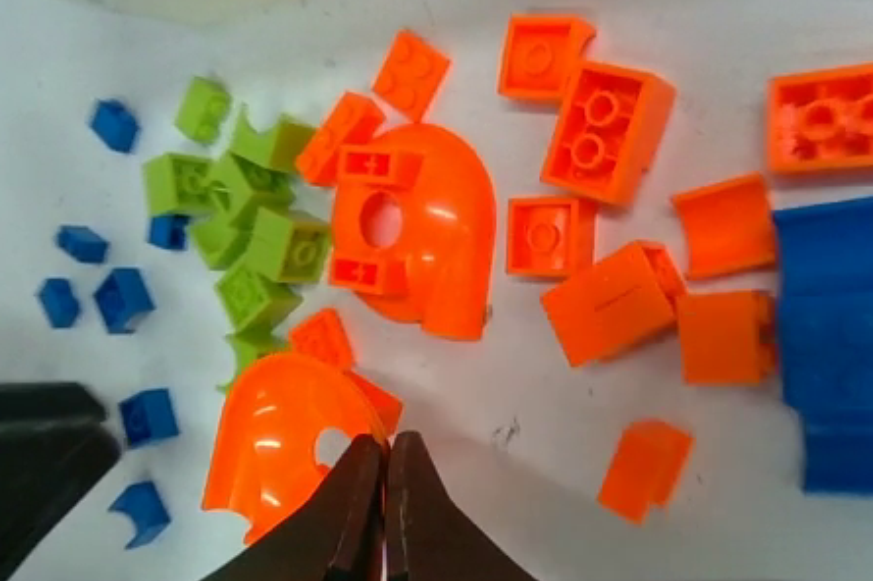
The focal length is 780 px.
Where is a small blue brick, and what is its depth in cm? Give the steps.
Pixel: (114, 126)
Edge pixels: (97, 105), (134, 143)
Size in pixels = sqrt((134 - 97)**2 + (143 - 105)**2) = 53 px
Real size ~ 1.7 cm
Depth = focal length * real size / size in pixels = 780 * 1.7 / 53 = 25.0 cm
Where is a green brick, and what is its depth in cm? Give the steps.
Pixel: (206, 103)
Edge pixels: (190, 139), (217, 80)
Size in pixels = sqrt((217 - 190)**2 + (139 - 80)**2) = 65 px
Real size ~ 1.8 cm
Depth = focal length * real size / size in pixels = 780 * 1.8 / 65 = 21.6 cm
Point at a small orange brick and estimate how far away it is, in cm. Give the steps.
Pixel: (410, 73)
Edge pixels: (395, 106), (425, 44)
Size in pixels = sqrt((425 - 395)**2 + (106 - 44)**2) = 69 px
Real size ~ 1.5 cm
Depth = focal length * real size / size in pixels = 780 * 1.5 / 69 = 17.0 cm
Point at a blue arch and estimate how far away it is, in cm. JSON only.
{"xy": [856, 256], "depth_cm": 11.7}
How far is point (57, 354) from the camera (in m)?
0.282
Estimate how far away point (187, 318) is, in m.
0.238
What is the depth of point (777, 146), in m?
0.129
